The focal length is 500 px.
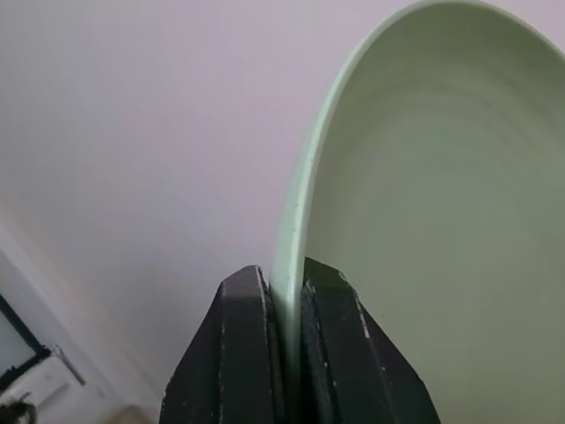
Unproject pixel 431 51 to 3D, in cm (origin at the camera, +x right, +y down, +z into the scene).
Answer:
(4.0, -4.3, 14.2)

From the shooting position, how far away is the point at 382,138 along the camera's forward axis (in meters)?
0.139

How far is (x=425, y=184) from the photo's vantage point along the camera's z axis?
14.9cm

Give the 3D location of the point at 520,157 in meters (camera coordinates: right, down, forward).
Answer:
(0.080, -0.018, 0.179)

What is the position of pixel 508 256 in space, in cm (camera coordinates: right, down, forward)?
(7.4, 1.5, 17.1)

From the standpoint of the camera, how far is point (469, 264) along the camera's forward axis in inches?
6.19

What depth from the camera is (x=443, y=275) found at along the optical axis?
148 millimetres

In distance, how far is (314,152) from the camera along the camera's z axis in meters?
0.089

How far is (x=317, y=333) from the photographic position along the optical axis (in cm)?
7.2

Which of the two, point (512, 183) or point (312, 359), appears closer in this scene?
point (312, 359)

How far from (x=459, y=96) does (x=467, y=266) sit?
0.051 m

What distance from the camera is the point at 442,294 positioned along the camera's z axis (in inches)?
5.80

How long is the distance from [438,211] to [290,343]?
0.089 metres

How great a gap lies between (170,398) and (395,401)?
29mm

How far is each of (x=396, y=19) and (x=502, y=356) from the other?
10.8 cm

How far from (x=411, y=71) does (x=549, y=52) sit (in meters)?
0.059

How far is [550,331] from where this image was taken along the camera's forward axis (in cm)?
18.0

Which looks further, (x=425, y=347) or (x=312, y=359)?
(x=425, y=347)

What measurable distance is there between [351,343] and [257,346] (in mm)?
13

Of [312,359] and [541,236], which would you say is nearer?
[312,359]

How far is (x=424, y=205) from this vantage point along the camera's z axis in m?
0.148
